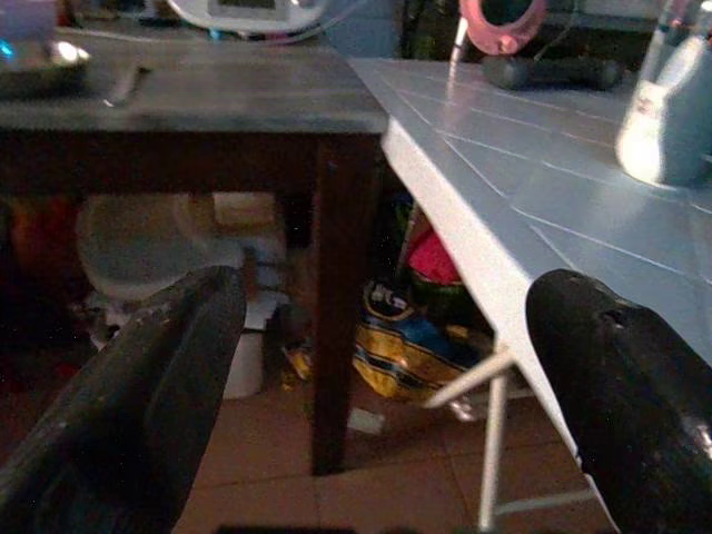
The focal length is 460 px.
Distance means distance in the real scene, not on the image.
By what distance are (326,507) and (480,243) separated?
0.743 m

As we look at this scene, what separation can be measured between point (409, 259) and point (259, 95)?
21.56 inches

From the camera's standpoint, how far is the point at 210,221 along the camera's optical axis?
0.921 metres

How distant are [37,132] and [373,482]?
79.1 cm

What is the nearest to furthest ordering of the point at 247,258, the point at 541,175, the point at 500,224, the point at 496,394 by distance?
the point at 500,224 < the point at 541,175 < the point at 496,394 < the point at 247,258

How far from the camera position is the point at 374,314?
96.7 centimetres

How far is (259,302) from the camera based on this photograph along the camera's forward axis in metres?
0.927

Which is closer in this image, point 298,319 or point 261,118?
point 261,118

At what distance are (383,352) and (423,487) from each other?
0.891ft

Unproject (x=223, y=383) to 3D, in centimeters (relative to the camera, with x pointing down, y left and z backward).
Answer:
(2.2, 2.7, -8.8)

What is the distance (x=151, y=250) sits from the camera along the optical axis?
0.887 meters

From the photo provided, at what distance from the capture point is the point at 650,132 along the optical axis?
31.9cm

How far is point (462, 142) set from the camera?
405 millimetres

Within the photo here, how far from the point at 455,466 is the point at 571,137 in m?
0.717

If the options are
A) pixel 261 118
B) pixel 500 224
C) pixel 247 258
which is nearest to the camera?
pixel 500 224

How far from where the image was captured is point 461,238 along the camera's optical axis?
302 mm

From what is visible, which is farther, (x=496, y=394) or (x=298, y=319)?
(x=298, y=319)

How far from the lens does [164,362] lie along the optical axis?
0.065 meters

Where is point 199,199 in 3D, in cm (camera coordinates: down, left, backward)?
(-14.1, 33.5, -93.6)

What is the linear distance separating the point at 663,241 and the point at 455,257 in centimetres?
12.5

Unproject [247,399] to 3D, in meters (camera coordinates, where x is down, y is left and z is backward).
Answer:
(0.299, 0.259, -1.026)

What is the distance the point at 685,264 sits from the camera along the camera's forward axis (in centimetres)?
25.7

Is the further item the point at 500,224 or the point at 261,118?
the point at 261,118
